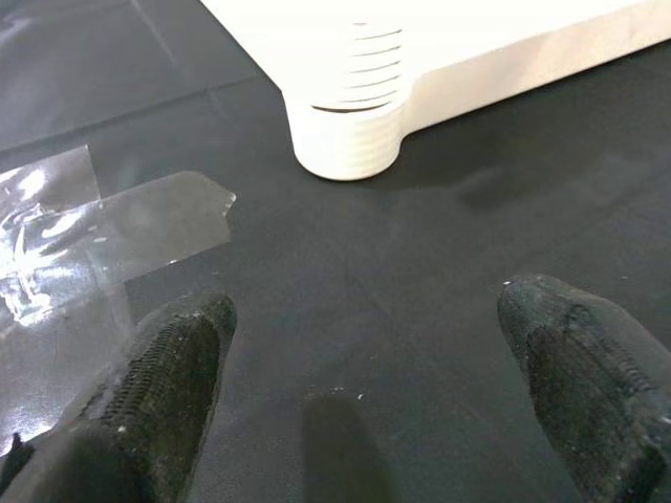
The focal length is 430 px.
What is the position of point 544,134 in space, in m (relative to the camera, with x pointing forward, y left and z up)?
(0.231, -0.114, 0.064)

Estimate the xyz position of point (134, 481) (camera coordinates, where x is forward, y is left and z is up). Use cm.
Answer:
(5.9, 2.8, -3.2)

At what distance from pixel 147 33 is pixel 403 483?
343 millimetres

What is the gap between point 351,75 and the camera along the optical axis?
6.30 inches

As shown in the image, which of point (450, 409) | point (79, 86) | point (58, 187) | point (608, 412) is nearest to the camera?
point (608, 412)

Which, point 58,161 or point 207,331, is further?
point 58,161

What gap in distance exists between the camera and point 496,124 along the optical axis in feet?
0.78

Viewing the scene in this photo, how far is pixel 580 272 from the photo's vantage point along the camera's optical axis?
17.6 centimetres

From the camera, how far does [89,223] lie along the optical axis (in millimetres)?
195

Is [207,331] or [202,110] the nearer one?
[207,331]

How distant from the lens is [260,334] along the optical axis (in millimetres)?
162

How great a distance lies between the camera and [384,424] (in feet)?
0.46

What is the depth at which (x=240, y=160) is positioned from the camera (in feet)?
0.73

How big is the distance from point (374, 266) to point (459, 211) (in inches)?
2.03

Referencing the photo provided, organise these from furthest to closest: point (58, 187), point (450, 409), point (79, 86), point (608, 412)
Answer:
point (79, 86), point (58, 187), point (450, 409), point (608, 412)

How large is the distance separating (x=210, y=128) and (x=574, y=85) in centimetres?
22.2

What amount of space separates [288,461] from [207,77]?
0.779ft

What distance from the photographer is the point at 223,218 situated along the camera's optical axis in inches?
7.81

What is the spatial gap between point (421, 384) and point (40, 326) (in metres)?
0.15

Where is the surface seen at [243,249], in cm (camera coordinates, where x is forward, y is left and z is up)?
(18.8, 4.1, 0.1)

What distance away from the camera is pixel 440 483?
129 millimetres

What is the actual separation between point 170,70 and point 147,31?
0.07 m

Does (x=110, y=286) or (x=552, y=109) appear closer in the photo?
(x=110, y=286)
